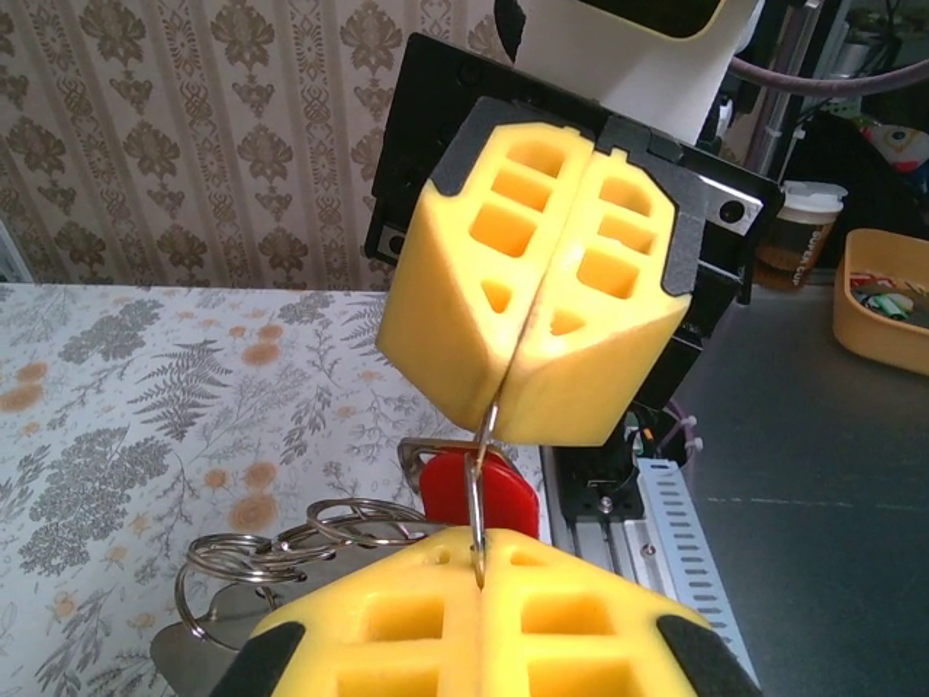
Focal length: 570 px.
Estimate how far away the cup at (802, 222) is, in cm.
72.6
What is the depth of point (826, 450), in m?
0.561
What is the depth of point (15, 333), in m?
0.659
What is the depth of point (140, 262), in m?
0.801
